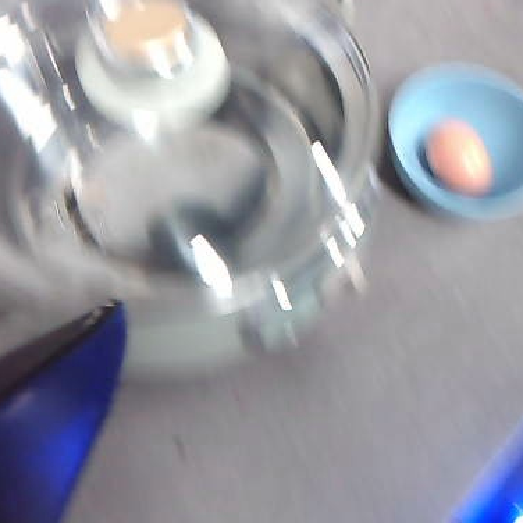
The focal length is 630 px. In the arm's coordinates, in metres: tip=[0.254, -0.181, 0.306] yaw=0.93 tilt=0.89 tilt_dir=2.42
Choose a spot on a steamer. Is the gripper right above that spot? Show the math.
Steamer: pixel (148, 175)
Going straight down, the gripper lands at: (291, 477)
Error right in the picture ~ -0.108 m
Error up in the picture ~ 0.189 m
Picture right, in the arm's axes = (cos(yaw), sin(yaw)) = (cos(0.93), sin(0.93)) = (0.598, 0.802)
Picture up, in the arm's axes = (-sin(yaw), cos(yaw)) = (-0.802, 0.598)
Move = error right * picture right + error up * picture up = -0.108 * (0.598, 0.802) + 0.189 * (-0.802, 0.598) = (-0.216, 0.026) m
Target = tip + move = (0.254, -0.181) + (-0.216, 0.026) = (0.038, -0.155) m
Length of the move = sqrt((-0.216)**2 + 0.026**2) = 0.218 m
Lined up (within 0.02 m)? 0.218 >= 0.02, so no
